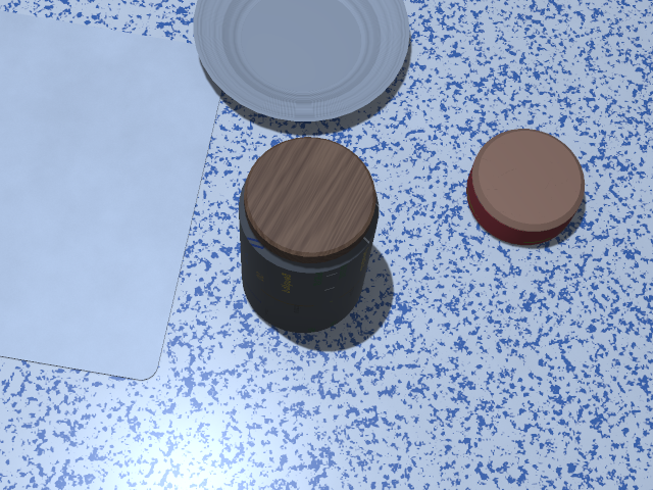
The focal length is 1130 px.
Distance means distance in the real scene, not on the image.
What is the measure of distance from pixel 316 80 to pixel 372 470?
1.010 ft

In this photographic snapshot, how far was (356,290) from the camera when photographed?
784 millimetres

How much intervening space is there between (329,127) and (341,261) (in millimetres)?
207

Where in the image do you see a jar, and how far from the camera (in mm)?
[306, 233], 691 mm

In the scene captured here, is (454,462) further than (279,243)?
Yes

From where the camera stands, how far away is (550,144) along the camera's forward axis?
849 millimetres

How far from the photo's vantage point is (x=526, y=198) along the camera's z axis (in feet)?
2.725

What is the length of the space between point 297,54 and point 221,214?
148 mm

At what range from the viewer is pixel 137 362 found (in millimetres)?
802

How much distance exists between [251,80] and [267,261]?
0.227 m

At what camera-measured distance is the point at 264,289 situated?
2.481 feet

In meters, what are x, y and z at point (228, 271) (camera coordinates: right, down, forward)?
(-0.072, 0.019, 0.834)

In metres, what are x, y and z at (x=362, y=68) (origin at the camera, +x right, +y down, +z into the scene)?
(0.029, -0.139, 0.895)

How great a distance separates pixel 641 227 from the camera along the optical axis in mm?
865

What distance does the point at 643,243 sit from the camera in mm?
860

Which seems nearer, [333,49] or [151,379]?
[151,379]

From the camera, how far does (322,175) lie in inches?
27.81

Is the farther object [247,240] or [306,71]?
[306,71]

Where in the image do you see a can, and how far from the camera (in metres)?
[524, 187], 0.834 metres
